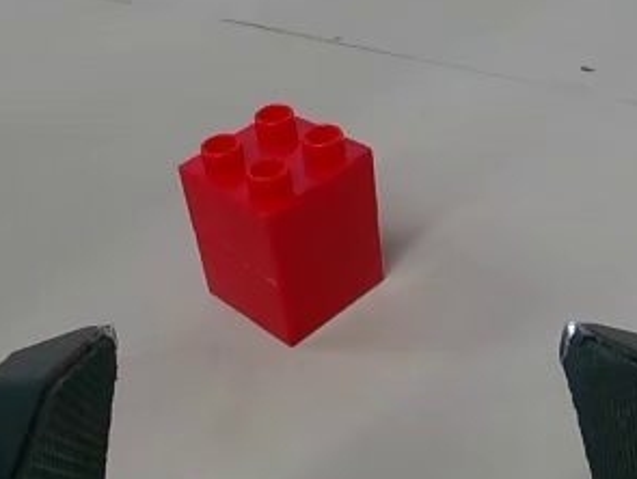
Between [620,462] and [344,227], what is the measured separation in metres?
0.096

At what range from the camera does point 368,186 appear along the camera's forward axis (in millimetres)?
182

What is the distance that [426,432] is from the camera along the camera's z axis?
0.156 meters

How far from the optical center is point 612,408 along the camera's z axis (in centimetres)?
9.3

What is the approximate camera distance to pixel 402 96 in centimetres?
25.7

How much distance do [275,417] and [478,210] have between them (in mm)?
75

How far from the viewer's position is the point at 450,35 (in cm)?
28.5

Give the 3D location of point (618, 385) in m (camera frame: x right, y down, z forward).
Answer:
(0.031, 0.015, 0.091)

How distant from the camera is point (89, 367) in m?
0.087

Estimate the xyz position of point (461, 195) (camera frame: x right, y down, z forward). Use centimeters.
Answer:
(3.5, -1.1, 21.3)

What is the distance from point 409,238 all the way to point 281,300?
41mm

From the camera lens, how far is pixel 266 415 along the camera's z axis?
0.543ft

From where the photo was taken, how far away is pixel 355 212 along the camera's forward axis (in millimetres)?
182

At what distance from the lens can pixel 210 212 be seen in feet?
0.595

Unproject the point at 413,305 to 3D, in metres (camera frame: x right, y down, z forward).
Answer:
(0.020, 0.014, 0.185)
